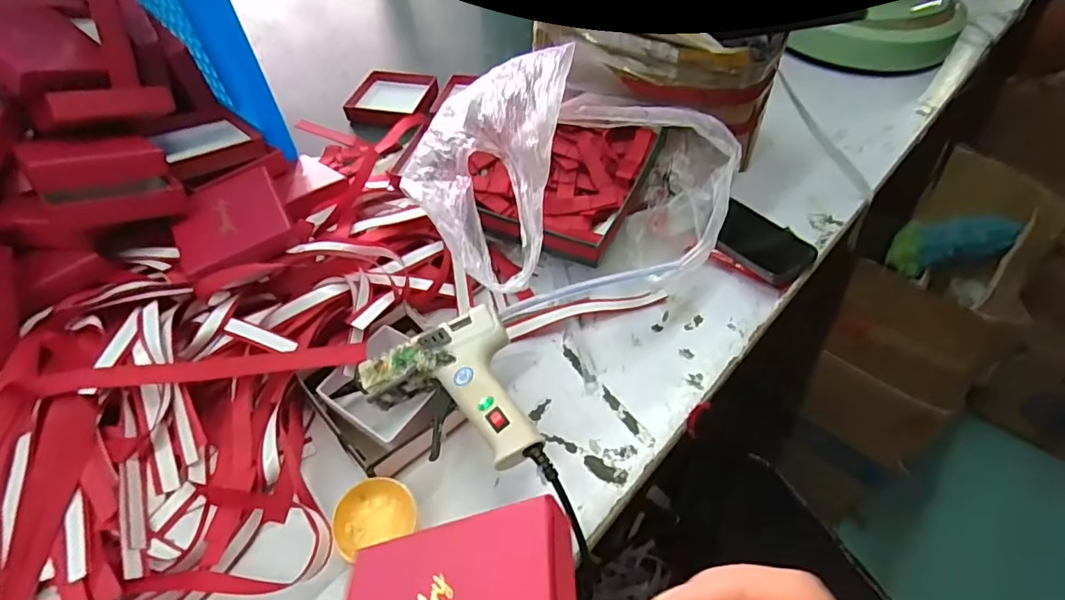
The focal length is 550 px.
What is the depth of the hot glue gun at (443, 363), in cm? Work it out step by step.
Endpoints: (434, 327), (504, 470)
True size ≈ 10.7 cm
Size in pixels = √((504 - 434)² + (470 - 327)²) = 159 px
Distance = focal length · true size / size in pixels = 550 · 10.7 / 159 = 37.0 cm
